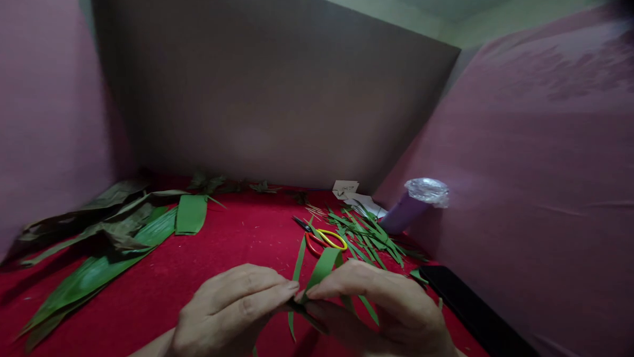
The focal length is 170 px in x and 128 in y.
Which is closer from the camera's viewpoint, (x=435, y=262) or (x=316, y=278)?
(x=316, y=278)

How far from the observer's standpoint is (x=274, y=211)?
45.5cm

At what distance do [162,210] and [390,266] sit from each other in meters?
0.546

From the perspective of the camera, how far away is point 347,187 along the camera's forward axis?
70.1 cm

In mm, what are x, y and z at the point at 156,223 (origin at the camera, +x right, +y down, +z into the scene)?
(-340, 126, 310)

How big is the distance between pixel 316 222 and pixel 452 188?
358mm

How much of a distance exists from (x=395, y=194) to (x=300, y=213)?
1.096 feet

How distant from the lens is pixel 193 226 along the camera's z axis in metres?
0.330

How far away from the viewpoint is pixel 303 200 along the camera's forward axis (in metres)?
0.545

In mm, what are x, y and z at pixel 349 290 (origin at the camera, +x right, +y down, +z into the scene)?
(20, 94, 104)

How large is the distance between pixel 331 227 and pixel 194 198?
0.379m

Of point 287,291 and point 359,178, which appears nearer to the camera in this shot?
point 287,291

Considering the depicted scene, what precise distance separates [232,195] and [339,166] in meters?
0.414

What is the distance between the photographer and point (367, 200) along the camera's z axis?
65.0 cm

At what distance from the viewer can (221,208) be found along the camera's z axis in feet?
1.336

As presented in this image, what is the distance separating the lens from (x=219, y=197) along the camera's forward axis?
1.507 feet

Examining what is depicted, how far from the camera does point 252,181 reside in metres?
0.573

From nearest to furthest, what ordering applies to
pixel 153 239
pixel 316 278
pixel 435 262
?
pixel 316 278 → pixel 153 239 → pixel 435 262

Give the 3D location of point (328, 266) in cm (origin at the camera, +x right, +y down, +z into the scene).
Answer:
(0.9, 9.8, 13.6)

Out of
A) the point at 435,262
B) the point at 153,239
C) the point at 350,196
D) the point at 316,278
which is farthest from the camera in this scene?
the point at 350,196

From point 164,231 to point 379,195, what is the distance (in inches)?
25.99

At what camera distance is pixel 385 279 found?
4.47 inches
